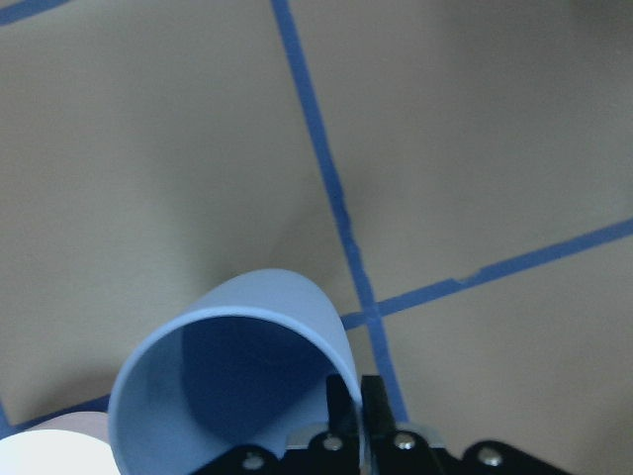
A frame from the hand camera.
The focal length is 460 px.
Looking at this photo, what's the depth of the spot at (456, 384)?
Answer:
The spot at (456, 384) sits about 28.6 cm away.
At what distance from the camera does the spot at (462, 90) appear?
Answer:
Approximately 26.5 cm.
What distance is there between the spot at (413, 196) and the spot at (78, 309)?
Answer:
Roughly 21.1 cm.
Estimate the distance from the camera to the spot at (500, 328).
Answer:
Estimated at 28.2 cm.
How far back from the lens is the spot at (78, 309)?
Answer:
27.4 cm.
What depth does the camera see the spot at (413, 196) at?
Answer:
It's about 27.2 cm away.
